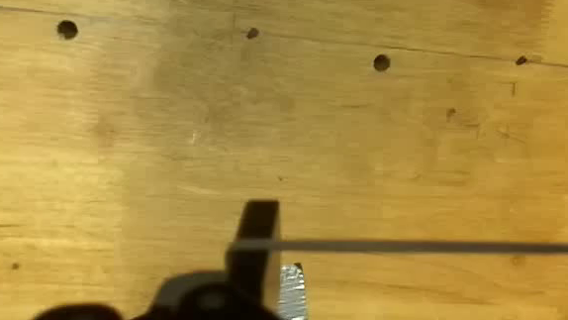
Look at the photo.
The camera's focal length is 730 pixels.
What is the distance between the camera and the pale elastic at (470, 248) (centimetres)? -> 42.4
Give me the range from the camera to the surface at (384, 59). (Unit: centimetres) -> 37.8
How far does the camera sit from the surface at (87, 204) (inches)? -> 15.6
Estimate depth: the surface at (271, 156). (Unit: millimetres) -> 394
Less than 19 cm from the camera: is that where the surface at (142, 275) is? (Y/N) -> N
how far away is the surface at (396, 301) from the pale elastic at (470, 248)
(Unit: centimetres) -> 5.6
